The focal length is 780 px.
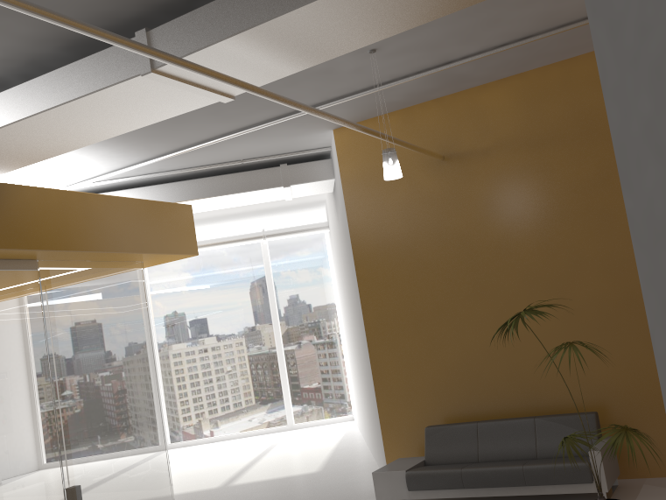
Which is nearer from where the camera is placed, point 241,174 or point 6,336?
point 6,336

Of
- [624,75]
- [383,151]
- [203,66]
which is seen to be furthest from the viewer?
[383,151]

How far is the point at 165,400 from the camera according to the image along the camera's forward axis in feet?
56.8

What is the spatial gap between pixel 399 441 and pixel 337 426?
749 centimetres

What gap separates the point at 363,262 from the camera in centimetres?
961

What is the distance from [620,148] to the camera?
1.56 m

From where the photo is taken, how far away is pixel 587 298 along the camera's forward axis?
8.35 meters

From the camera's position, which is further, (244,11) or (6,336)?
(6,336)

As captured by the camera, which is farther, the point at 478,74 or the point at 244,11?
the point at 478,74

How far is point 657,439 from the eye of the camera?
26.2ft

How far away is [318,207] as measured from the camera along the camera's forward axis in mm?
15474

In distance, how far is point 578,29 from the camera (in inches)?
301

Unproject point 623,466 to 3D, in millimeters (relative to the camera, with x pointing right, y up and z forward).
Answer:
(3030, -2256, 8143)

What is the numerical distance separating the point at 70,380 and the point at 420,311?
4.13 m

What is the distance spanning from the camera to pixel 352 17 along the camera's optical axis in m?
5.31

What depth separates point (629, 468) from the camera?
319 inches

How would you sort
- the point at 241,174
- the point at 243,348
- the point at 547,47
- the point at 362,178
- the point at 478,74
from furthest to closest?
the point at 243,348, the point at 241,174, the point at 362,178, the point at 478,74, the point at 547,47

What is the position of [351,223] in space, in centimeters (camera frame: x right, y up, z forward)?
(23, 33, 970)

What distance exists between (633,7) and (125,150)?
27.7ft

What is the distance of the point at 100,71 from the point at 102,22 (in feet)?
1.19

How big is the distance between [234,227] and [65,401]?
802 cm

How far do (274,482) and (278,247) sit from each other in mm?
7581

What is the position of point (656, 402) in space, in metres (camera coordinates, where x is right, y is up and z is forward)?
(3.31, -1.56, 8.01)
